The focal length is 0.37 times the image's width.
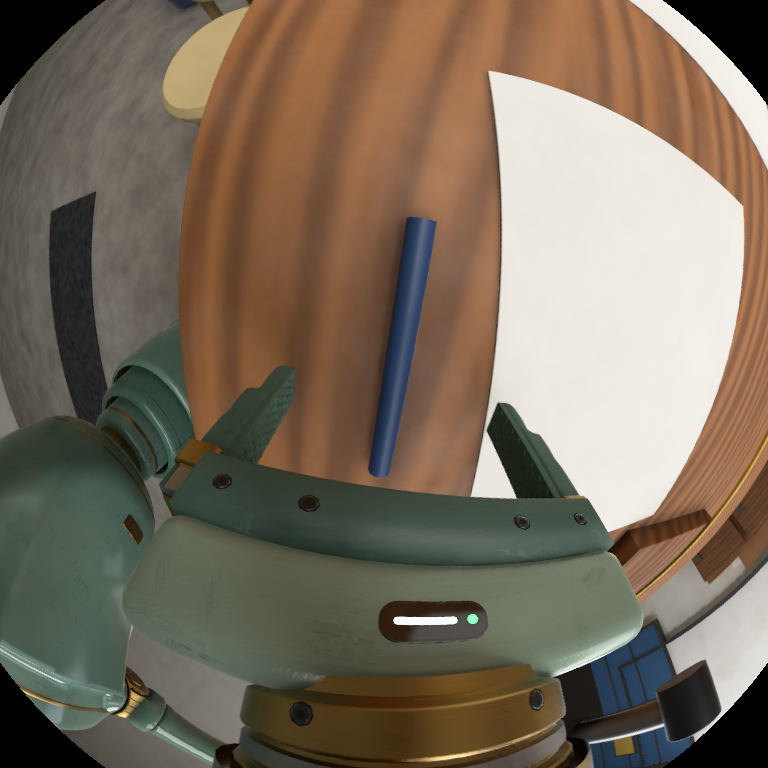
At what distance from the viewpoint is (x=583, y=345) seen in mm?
156

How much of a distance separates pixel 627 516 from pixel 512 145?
41.1 centimetres

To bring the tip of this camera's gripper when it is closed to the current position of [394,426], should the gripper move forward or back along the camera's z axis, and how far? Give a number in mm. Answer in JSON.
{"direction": "forward", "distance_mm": 19}

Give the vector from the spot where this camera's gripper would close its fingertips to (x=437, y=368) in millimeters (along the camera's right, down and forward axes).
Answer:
(25, -18, 17)

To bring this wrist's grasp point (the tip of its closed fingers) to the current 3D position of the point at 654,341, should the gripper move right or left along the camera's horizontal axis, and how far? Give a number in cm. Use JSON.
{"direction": "right", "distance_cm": 20.4}

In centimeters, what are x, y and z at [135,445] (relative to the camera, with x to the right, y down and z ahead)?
(-46.5, 11.5, 38.4)

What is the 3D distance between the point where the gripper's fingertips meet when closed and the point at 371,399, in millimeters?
31

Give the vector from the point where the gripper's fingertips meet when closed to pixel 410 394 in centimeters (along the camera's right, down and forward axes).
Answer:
(1.0, -0.3, 2.5)

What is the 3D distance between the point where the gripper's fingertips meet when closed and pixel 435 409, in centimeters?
4.0

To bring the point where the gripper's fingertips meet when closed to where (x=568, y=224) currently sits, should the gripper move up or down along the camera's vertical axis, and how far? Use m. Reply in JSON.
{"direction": "up", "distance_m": 0.102}

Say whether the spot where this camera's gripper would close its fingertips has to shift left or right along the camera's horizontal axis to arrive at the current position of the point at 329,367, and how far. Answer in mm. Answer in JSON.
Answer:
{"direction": "left", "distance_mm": 40}

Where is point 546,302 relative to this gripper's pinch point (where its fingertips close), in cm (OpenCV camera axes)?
(8.9, -5.7, -0.6)

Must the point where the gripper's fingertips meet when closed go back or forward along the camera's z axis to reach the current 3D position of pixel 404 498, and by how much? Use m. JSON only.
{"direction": "back", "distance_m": 0.090}

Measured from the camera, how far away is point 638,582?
0.31 metres

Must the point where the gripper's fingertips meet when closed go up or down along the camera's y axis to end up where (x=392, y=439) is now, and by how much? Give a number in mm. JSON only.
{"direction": "down", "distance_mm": 25}

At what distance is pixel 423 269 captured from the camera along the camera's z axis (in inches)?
5.20

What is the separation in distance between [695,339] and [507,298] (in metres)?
0.21

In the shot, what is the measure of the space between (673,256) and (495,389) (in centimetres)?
18.6

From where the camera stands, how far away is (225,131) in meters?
0.10

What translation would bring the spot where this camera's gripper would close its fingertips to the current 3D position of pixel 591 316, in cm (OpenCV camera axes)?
(12.7, -5.3, -0.5)
